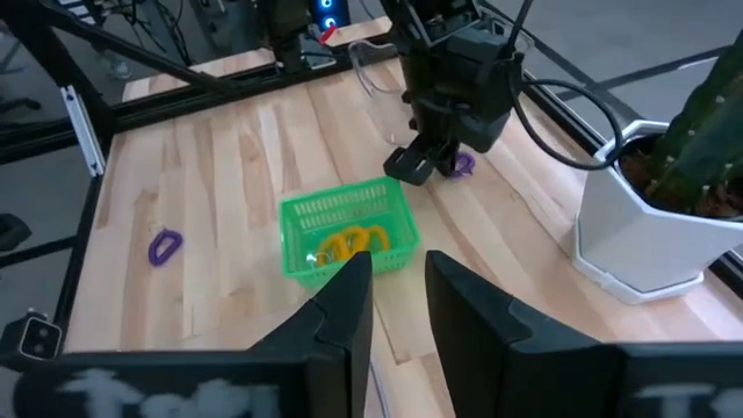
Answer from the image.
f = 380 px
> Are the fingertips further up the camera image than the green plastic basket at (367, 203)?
no
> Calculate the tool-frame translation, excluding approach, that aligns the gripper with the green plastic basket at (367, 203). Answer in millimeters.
15 left, then 116 down
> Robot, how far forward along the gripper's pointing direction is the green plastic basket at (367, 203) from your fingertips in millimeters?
372
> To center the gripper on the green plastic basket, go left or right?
left
